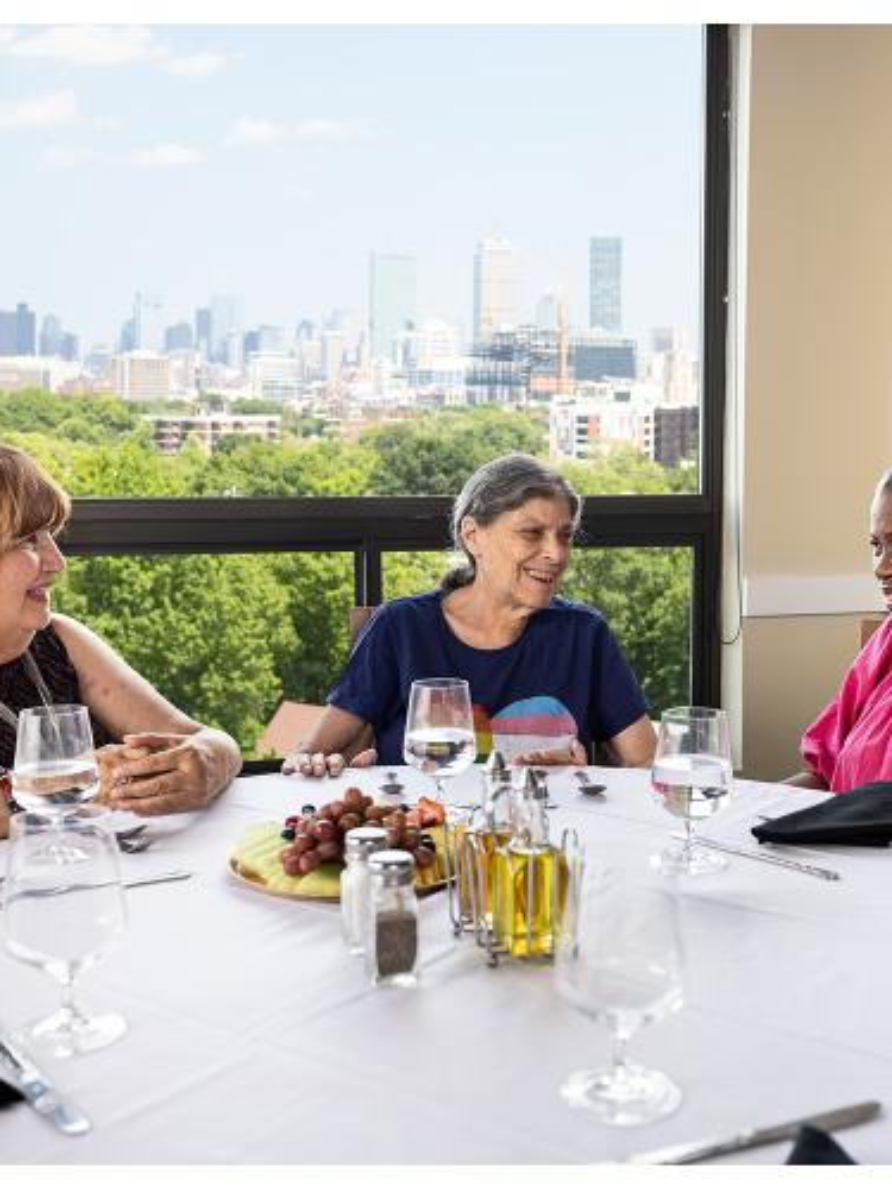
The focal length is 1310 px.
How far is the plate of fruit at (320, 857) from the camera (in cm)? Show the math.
Opposite edges: (229, 860), (446, 838)
True size parallel to the image plane ≈ 24.3 cm
Size in the image = √((446 − 229)² + (860 − 838)²) = 218 px
Distance from the camera = focal length × true size / size in the image = 1310 × 24.3 / 218 = 146.0 cm
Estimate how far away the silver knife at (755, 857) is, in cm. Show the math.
Opposite edges: (684, 847), (839, 873)
True size parallel to the image plane ≈ 18.8 cm
Size in the image = √((839 − 684)² + (873 − 847)²) = 157 px
Distance from the camera = focal length × true size / size in the image = 1310 × 18.8 / 157 = 156.9 cm
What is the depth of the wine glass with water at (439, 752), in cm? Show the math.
Opposite edges: (446, 678), (446, 810)
True size parallel to the image plane ≈ 16.2 cm
Size in the image = 810 − 678 = 132 px
Distance from the camera = focal length × true size / size in the image = 1310 × 16.2 / 132 = 160.8 cm
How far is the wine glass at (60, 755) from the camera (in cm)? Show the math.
Opposite edges: (55, 704), (55, 817)
True size parallel to the image plane ≈ 13.1 cm
Size in the image = 817 − 704 = 113 px
Distance from the camera = focal length × true size / size in the image = 1310 × 13.1 / 113 = 151.9 cm
